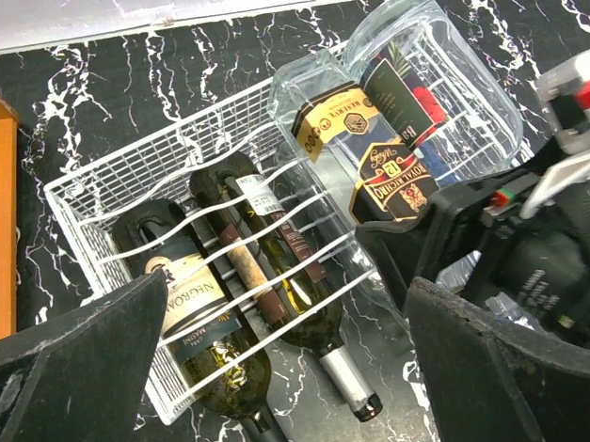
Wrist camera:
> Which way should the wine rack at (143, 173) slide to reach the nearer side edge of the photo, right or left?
left
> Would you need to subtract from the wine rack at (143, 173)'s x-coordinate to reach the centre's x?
no
